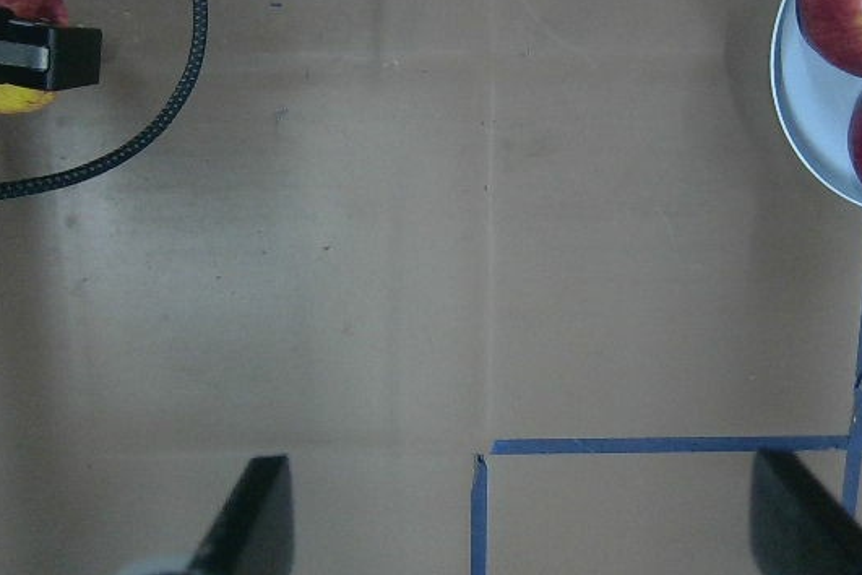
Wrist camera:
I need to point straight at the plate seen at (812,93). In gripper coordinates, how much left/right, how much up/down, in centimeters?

right 18.7 centimeters; up 8.7 centimeters

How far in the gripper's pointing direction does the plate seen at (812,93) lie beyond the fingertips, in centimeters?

28.2 centimeters

